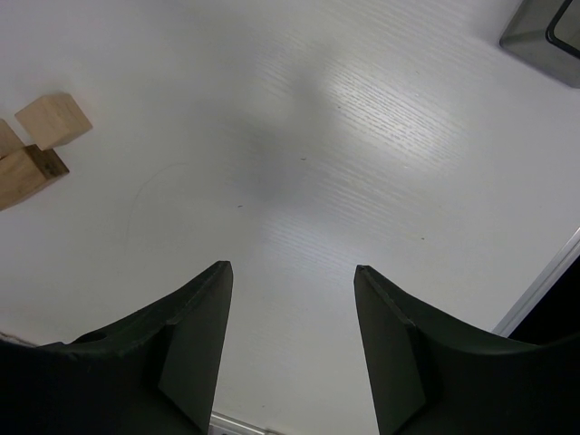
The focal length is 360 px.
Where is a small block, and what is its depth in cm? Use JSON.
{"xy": [29, 169], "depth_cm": 26.9}
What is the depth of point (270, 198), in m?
0.302
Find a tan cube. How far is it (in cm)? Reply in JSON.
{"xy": [53, 120], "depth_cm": 25.4}
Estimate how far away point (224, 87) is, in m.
0.270
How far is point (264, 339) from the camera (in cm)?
35.7
